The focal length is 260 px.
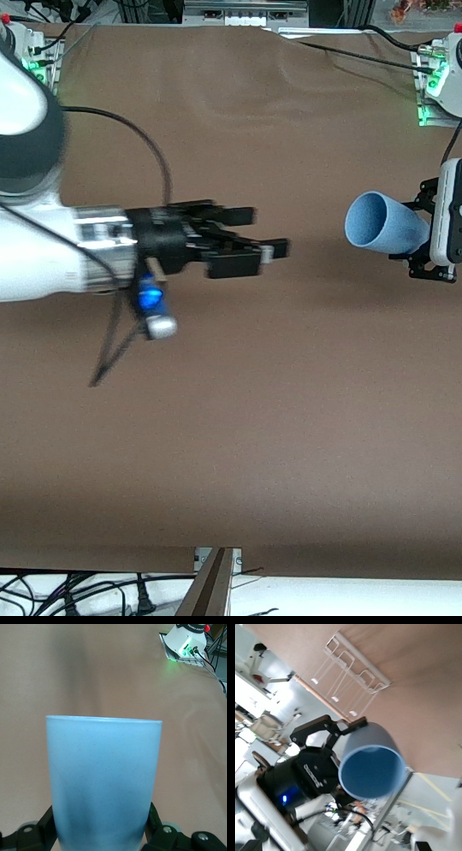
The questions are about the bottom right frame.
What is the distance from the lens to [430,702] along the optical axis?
2.665ft

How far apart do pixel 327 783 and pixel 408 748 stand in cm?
91.3

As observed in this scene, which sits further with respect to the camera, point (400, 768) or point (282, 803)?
point (282, 803)

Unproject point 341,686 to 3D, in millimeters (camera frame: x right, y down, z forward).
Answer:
(-26, -198, 1043)

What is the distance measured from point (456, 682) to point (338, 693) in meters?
0.51

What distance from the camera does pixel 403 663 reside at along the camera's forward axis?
0.74 m

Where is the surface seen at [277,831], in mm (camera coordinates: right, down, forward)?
(-105, 140, 387)

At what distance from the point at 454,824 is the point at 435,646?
1.684 ft

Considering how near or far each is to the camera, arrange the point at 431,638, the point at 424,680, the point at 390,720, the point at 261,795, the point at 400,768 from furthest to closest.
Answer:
the point at 390,720 > the point at 424,680 > the point at 431,638 > the point at 261,795 > the point at 400,768

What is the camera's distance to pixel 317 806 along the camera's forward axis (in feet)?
1.42

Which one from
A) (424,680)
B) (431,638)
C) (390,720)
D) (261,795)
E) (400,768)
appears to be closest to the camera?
(400,768)

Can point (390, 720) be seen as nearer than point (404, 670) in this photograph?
No

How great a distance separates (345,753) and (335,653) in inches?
24.51

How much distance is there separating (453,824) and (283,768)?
1.951ft

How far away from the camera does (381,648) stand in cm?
74.2

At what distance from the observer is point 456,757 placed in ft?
3.34

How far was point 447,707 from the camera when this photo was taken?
78.0 cm

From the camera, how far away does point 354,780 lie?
373 millimetres

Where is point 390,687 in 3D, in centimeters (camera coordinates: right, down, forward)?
(13.9, -16.6, 88.8)

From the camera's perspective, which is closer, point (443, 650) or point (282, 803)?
point (282, 803)

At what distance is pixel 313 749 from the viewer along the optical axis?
39.9 cm

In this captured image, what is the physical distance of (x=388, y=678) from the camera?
2.794ft

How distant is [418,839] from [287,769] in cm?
56.8
